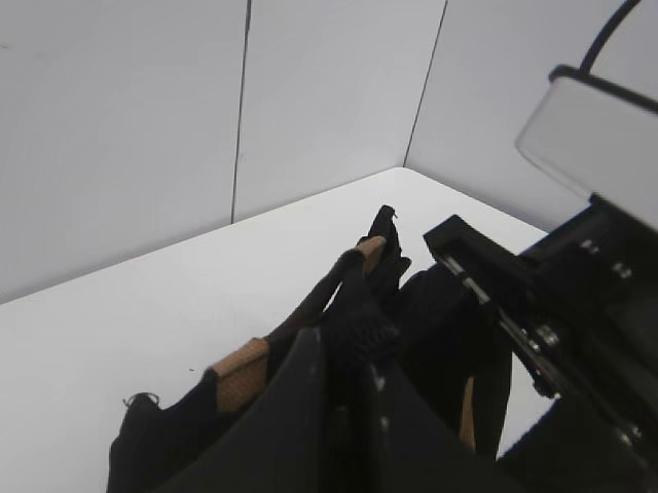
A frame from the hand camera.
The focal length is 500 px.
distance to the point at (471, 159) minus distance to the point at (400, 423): 78.0 centimetres.
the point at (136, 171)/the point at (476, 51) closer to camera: The point at (136, 171).
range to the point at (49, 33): 38.4 centimetres.
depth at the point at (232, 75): 53.1 centimetres.
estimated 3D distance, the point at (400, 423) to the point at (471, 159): 82.6 centimetres.
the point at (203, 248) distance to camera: 57.0 centimetres.
